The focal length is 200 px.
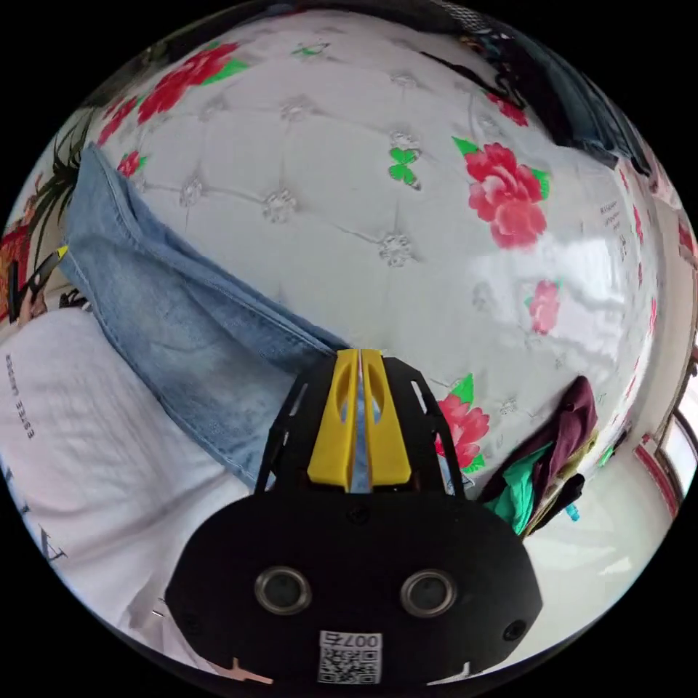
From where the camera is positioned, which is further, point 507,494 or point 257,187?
point 507,494

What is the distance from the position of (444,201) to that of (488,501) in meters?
0.821

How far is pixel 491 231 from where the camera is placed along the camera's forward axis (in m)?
0.232

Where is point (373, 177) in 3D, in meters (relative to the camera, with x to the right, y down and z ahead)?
(0.029, -0.234, 0.205)

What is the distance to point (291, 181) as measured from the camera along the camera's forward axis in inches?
7.97

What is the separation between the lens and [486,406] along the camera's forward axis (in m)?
0.360

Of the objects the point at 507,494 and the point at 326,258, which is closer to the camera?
the point at 326,258

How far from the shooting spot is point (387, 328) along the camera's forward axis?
0.945 ft

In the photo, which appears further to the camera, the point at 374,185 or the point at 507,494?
the point at 507,494

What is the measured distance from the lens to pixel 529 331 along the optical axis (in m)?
0.300

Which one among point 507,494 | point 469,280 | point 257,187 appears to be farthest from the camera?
point 507,494

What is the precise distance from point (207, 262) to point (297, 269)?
13.9cm

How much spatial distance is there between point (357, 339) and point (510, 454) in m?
0.570

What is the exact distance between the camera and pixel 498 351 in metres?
0.312

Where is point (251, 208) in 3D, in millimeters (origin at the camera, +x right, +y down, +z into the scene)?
(-133, -200, 213)

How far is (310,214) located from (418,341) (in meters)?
0.235

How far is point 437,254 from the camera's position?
0.816ft

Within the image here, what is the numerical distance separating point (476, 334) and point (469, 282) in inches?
3.44

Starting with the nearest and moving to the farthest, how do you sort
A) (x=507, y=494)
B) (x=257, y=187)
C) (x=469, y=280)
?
(x=257, y=187) → (x=469, y=280) → (x=507, y=494)

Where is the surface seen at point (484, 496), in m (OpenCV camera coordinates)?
(0.456, 0.476, 0.507)

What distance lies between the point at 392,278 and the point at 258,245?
18.8 cm

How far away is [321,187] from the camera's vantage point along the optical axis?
20.9 cm

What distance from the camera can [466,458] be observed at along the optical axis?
0.419 meters
